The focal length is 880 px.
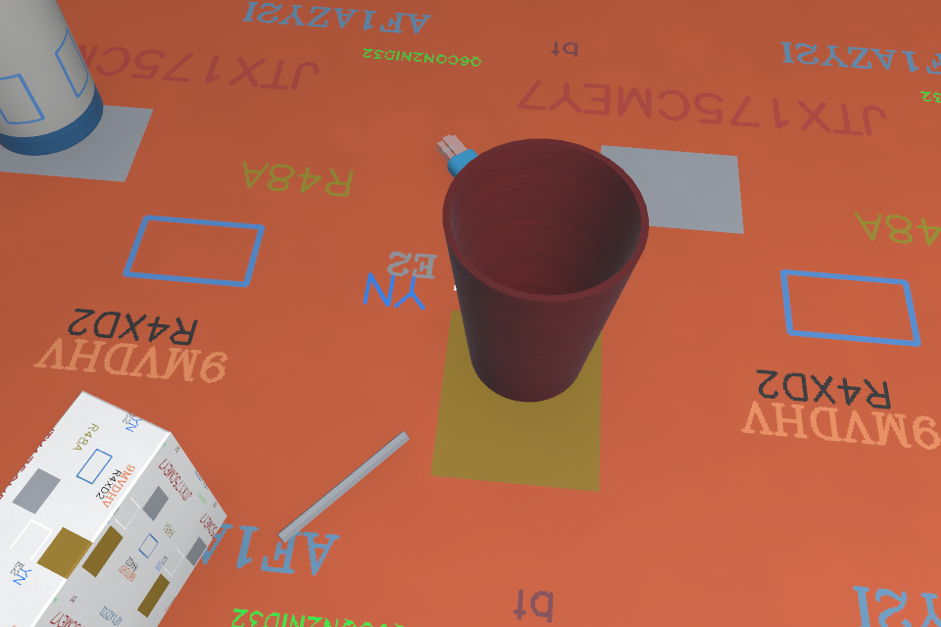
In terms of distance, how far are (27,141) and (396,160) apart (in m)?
0.202

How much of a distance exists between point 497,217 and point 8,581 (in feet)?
0.754

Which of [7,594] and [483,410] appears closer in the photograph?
[7,594]

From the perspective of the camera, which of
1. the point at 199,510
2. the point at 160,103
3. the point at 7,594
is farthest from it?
the point at 160,103

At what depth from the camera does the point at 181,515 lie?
34.1 cm

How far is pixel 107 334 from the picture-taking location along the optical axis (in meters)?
0.432

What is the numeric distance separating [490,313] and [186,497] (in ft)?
0.450

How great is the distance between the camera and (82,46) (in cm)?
53.9

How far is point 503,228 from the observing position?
1.291 ft

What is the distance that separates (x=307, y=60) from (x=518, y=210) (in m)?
0.220

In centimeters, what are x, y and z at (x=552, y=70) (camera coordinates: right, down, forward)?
(5.0, -14.8, 53.4)

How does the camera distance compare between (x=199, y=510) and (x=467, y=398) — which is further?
(x=467, y=398)

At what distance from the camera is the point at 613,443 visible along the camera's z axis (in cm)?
40.5

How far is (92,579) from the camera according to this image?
0.296m

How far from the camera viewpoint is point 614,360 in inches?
16.87

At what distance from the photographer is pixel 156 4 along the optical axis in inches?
22.06

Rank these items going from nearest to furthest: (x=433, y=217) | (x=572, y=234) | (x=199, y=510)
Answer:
(x=199, y=510)
(x=572, y=234)
(x=433, y=217)

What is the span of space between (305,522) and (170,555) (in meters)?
0.058

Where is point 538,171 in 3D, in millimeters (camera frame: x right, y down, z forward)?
(29, -60, 371)

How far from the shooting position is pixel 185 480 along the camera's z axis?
0.333 m

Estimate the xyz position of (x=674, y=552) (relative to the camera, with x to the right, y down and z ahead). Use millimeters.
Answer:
(88, 103, 379)

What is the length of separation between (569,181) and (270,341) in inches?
6.58
